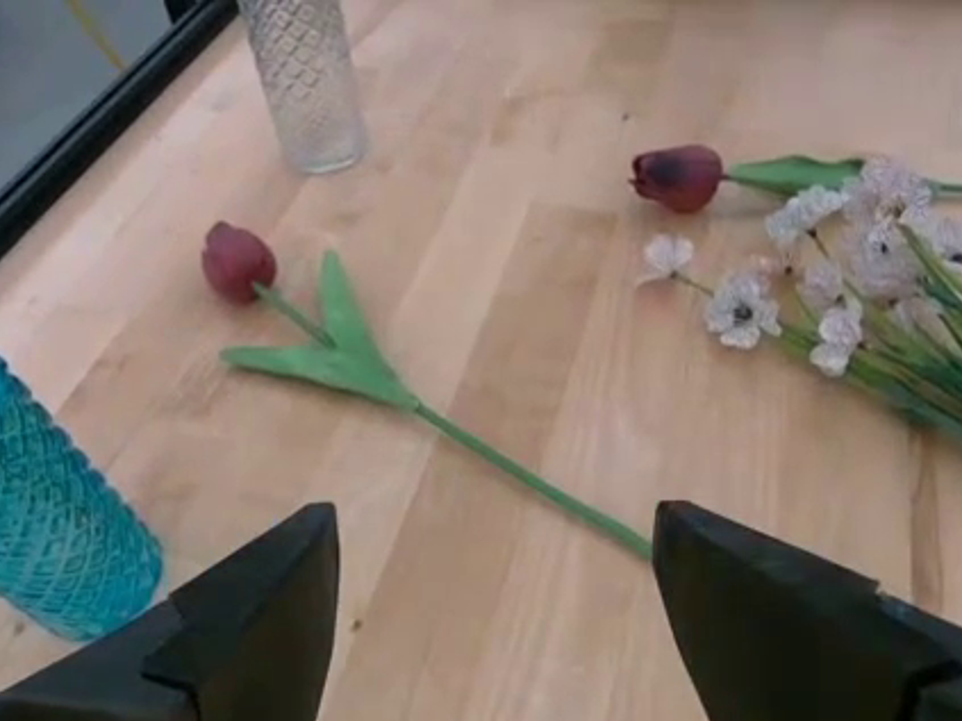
Would packing the broad green leaf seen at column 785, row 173 away shrink the tally of items right of the gripper in the camera's view?
Yes.
Sorting the image centre and the broad green leaf by x ascending, which comes first, the centre or the object?
The centre.
